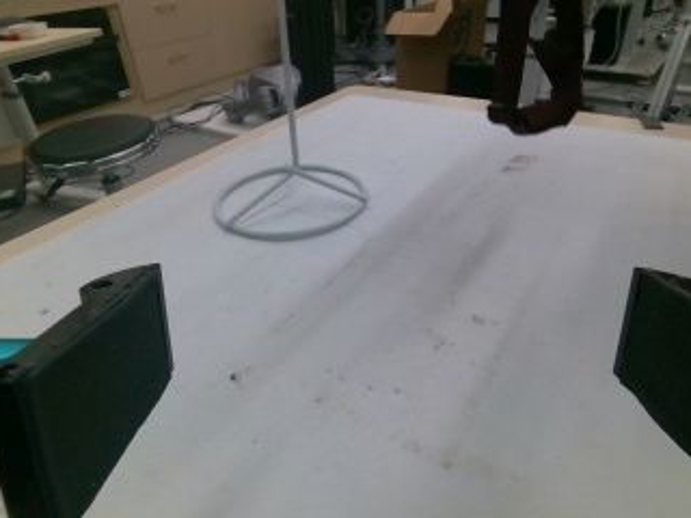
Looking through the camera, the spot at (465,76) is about 211.2 cm away.
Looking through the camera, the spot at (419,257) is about 34.1 cm away.
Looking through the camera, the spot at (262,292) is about 31.9 cm away.
